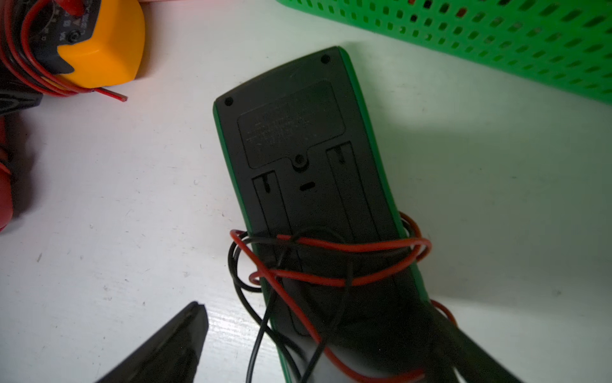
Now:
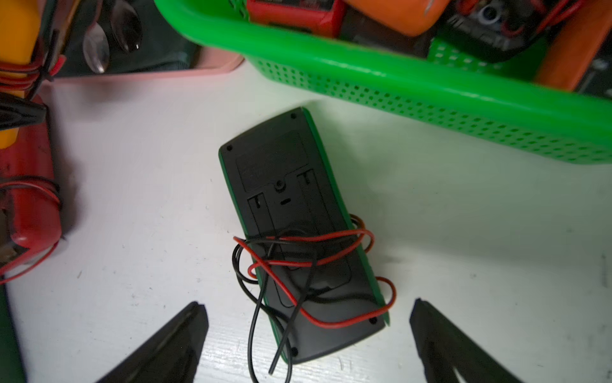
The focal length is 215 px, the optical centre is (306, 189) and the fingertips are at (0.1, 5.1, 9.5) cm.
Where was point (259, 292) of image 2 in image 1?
[264, 311]
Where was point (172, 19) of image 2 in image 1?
out of view
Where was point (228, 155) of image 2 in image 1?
[226, 112]
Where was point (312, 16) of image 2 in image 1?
out of view
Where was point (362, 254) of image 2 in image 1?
[415, 269]
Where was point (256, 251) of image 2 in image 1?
[262, 255]
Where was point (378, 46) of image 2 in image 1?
out of view
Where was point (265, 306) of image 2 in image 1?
[271, 331]
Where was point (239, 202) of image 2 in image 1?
[240, 181]
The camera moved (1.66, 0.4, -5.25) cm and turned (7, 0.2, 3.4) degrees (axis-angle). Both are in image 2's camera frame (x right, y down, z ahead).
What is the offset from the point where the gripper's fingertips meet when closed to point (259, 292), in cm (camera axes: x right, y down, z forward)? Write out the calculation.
In image 1: (264, 311)
Lens distortion: small
Corrected for the turn = (264, 311) rotated by (-7, -0.2, -3.4) degrees = (268, 351)
Disparity in y = 351 - 292 = 59 px
Pixels from centre = 351 - 189 = 162 px
Depth = (focal length * move down - pixels from centre * move ahead) / disparity = (215 * 0.4 - 162 * (-5.25)) / 59 = (86 - (-850.5)) / 59 = 936.5 / 59 = 15.9 cm
Right of the camera ≈ -3.5 cm
Down from the camera ≈ 7.1 cm
From the fingertips = (right, down, depth) - fingertips = (-3.5, 7.1, 15.9) - (0.1, 5.1, 9.5) = (-3.6, 2.0, 6.4) cm
If I closed now, would that point be between the fingertips? no
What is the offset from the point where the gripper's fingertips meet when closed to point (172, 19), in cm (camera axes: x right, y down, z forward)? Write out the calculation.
In image 1: out of view, so can't triangulate
Depth ≈ 13.1 cm
Right of the camera ≈ -8.3 cm
Down from the camera ≈ -9.7 cm
From the fingertips = (right, down, depth) - fingertips = (-8.3, -9.7, 13.1) - (0.1, 5.1, 9.5) = (-8.4, -14.8, 3.6) cm
If I closed now, would that point be between the fingertips? no
